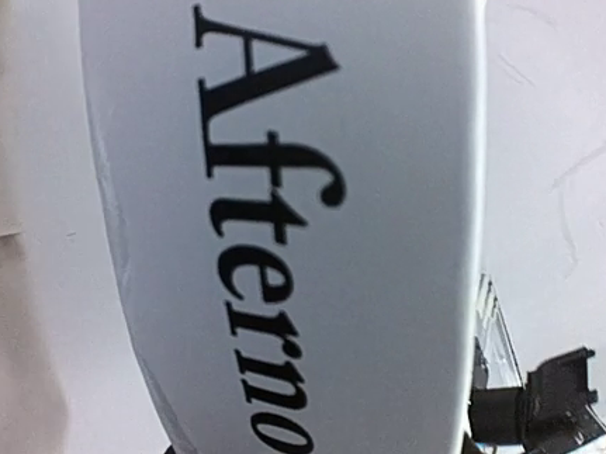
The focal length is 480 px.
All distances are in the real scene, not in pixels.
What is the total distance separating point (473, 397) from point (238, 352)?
0.434m

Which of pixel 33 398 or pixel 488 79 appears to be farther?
pixel 488 79

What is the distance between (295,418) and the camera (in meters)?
0.066

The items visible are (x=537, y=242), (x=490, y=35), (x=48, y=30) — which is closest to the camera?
(x=48, y=30)

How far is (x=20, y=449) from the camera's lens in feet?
0.475

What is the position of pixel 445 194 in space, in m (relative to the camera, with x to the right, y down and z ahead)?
(0.015, -0.003, 0.049)

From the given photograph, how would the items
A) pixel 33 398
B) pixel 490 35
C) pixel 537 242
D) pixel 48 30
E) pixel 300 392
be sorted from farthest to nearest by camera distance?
pixel 537 242
pixel 490 35
pixel 48 30
pixel 33 398
pixel 300 392

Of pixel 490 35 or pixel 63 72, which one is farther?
pixel 490 35

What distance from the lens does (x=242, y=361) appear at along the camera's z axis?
0.065 metres

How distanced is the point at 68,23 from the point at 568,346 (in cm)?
66.3

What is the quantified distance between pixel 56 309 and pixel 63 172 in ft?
0.186

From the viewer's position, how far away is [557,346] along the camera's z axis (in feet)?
1.916

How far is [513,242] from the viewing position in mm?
529

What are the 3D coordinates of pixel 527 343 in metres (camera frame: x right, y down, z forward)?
(0.307, 0.168, 0.601)

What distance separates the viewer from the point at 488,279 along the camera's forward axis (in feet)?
1.875

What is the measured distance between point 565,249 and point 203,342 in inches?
21.41

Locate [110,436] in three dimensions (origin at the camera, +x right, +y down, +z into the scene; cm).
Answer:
(-8.0, 8.9, 17.7)

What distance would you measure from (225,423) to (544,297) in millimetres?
578

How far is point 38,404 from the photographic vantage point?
156 mm

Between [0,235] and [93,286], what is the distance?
1.79 inches

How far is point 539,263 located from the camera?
0.529 metres

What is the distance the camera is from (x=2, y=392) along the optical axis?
14.5cm

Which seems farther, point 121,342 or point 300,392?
point 121,342
